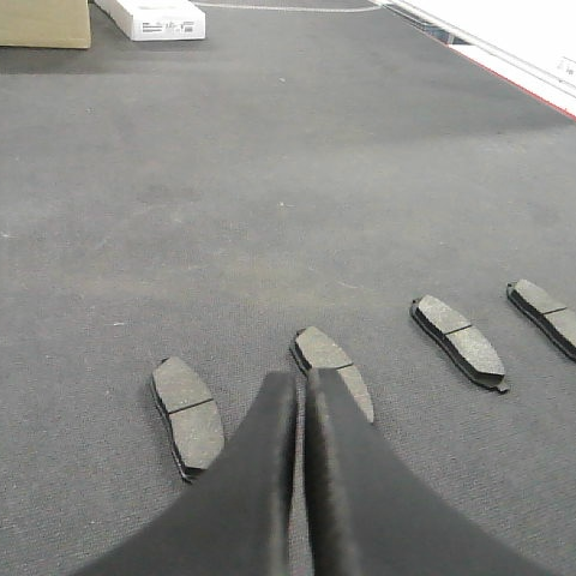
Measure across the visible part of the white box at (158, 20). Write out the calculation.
Real size ≈ 17.0 cm
Endpoints: (113, 20), (204, 20)
Apparent size = 204 − 113 = 91 px
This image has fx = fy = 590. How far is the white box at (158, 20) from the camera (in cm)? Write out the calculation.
Depth = focal length × real size / apparent size = 590 × 17.0 / 91 = 110.2 cm
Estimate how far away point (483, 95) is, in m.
1.067
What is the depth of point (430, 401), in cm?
45.3
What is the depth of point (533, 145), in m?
0.902
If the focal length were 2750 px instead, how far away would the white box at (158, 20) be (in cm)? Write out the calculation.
Depth = focal length × real size / apparent size = 2750 × 17.0 / 91 = 513.7 cm
